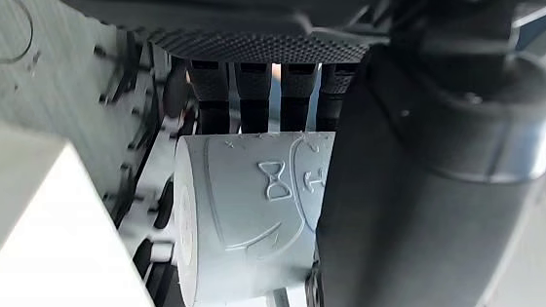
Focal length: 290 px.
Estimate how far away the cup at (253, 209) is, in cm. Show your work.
Actual size: about 6.1 cm
Edges: (253, 134), (253, 297)
Apparent size = 297 - 134 = 163 px
Distance = focal length * actual size / apparent size = 290 * 6.1 / 163 = 10.9 cm
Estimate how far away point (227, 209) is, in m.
0.102
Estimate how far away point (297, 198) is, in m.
0.108
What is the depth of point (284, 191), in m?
0.108
